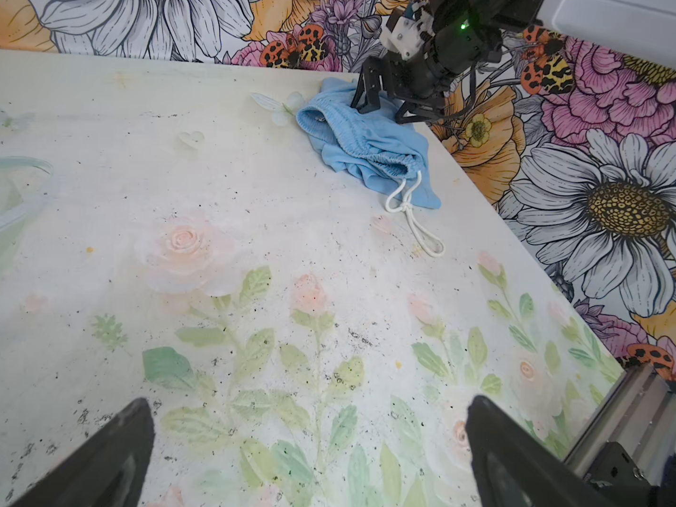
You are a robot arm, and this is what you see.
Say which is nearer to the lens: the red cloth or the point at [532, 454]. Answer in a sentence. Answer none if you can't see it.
none
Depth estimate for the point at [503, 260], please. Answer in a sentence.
That's 57.4 cm.
